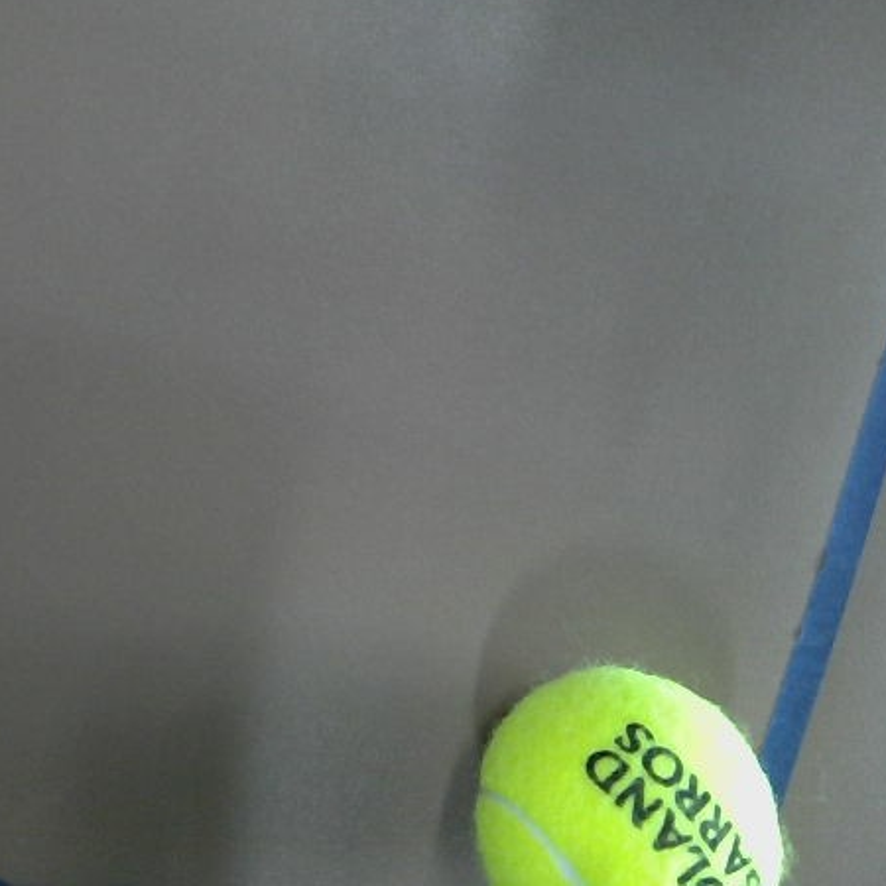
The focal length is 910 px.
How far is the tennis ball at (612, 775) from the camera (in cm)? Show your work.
Real span ≈ 6.2 cm
Edges: (481, 775), (764, 775)
Apparent span = 764 − 481 = 283 px
Distance = focal length × real span ÷ apparent span = 910 × 6.2 ÷ 283 = 19.9 cm
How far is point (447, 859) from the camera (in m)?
0.25
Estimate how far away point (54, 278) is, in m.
0.25
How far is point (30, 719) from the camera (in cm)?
25.4
